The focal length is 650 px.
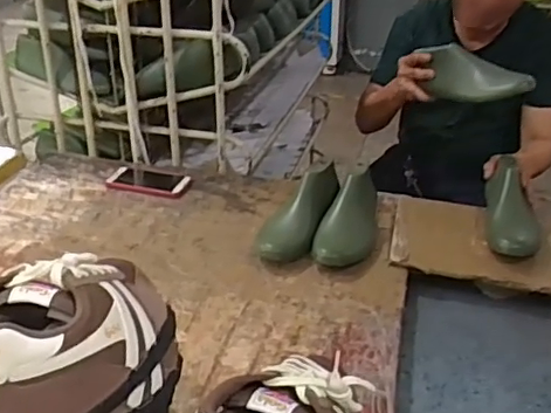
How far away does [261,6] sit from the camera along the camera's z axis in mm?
1520

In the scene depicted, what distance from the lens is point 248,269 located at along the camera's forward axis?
1042mm

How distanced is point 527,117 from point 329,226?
718 mm

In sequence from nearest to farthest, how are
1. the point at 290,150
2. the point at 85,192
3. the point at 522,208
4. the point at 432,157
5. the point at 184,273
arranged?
the point at 184,273
the point at 522,208
the point at 85,192
the point at 432,157
the point at 290,150

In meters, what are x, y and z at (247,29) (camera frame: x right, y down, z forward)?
(-0.060, -0.380, 1.392)

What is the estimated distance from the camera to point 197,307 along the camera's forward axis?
954mm

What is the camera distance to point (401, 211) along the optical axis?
3.980ft

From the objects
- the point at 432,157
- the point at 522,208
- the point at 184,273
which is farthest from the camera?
the point at 432,157

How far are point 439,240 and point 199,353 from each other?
47.8 centimetres

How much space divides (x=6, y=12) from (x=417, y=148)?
39.69 inches

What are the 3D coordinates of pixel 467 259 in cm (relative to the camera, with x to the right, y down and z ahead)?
(31.8, 8.7, 107.5)

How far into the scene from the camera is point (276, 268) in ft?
3.418

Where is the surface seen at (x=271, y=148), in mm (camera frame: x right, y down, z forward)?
(-11, -190, 2111)

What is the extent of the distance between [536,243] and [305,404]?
68.8 cm

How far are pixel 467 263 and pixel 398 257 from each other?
114mm

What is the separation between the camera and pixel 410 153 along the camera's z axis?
5.458 feet

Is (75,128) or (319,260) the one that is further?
(75,128)

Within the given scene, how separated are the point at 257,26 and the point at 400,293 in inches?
29.78

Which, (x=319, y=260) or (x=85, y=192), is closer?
(x=319, y=260)

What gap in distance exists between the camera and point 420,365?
35.68 inches

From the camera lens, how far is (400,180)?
5.501ft

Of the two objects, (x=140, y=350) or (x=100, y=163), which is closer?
(x=140, y=350)

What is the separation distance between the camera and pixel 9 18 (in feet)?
4.434
